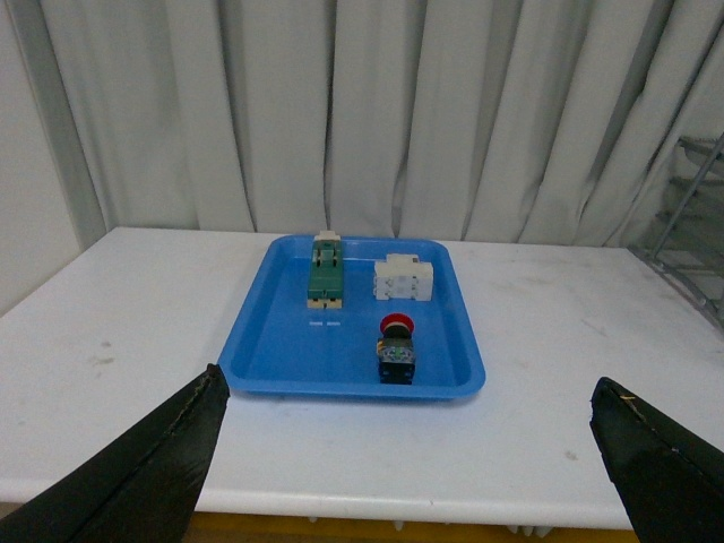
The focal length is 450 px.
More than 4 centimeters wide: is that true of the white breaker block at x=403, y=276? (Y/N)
Y
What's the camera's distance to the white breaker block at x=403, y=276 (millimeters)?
590
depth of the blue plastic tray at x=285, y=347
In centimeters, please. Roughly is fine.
52
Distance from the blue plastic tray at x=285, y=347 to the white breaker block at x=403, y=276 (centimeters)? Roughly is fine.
18
